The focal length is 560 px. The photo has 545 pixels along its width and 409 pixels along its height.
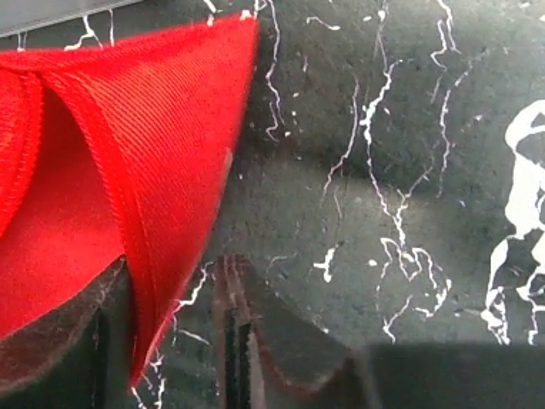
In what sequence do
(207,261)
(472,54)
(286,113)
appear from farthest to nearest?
(207,261)
(286,113)
(472,54)

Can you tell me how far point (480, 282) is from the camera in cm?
23.6

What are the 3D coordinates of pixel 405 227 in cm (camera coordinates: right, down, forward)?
(5.4, 0.9, 23.7)

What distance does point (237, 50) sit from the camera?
0.197 meters

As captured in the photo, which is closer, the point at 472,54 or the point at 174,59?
the point at 174,59

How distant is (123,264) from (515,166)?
156 mm

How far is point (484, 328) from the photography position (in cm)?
24.1

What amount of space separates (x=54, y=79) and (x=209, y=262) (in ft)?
0.565

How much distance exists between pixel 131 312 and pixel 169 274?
0.054ft

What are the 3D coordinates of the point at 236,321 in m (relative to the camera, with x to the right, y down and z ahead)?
(-0.006, 0.020, 0.096)

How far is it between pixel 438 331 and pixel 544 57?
11.5 centimetres

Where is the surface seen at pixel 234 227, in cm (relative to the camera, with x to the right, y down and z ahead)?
(-1.8, 1.1, 26.0)

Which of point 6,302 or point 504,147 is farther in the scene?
point 504,147

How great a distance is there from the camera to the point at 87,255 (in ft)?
0.513

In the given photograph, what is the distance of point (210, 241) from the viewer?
26.6 centimetres

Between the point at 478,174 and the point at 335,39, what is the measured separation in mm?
75

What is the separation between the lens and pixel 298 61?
0.229 m

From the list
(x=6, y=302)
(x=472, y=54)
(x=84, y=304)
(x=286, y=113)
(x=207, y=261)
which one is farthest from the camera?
(x=207, y=261)

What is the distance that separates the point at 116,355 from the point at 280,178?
150mm

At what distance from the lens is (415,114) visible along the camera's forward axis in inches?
8.75

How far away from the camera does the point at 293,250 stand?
25.5 centimetres

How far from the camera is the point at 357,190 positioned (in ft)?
0.781

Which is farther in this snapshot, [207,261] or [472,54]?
[207,261]
